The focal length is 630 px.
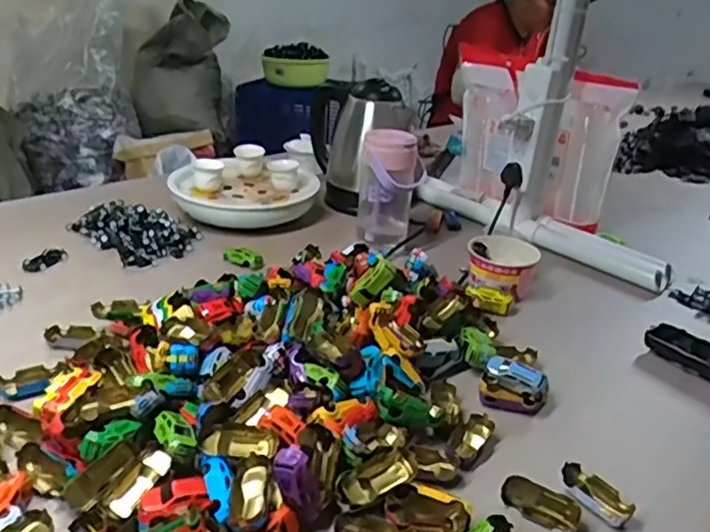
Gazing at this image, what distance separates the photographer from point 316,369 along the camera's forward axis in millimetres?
615

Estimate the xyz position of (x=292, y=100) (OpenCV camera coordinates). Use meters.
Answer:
(-0.242, -0.638, 2.414)

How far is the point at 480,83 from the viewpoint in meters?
1.054

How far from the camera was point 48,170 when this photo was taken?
2.285 m

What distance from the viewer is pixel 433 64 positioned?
273.9 cm

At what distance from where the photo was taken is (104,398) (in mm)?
583

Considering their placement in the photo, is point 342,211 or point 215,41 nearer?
point 342,211

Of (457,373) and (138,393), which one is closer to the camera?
(138,393)

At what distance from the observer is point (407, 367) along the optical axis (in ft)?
2.119

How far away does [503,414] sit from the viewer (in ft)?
2.129

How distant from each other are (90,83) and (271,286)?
6.256 feet

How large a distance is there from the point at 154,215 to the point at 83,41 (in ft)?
5.386

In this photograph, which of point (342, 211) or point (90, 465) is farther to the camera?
point (342, 211)

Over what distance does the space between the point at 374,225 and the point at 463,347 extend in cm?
33.5

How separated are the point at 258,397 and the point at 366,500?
15.1 centimetres

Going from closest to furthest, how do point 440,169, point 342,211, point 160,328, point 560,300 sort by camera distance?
point 160,328 → point 560,300 → point 342,211 → point 440,169

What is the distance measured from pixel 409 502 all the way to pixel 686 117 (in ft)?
3.403

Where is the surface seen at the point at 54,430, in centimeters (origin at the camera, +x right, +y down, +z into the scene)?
(-24.8, 13.6, 51.6)

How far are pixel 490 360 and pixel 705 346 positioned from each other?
0.806 ft

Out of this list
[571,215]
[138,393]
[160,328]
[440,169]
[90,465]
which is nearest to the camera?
[90,465]

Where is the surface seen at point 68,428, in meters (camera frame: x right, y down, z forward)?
(-0.245, 0.139, 0.536)

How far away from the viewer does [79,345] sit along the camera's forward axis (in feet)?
2.272

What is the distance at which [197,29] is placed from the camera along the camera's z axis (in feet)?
7.427
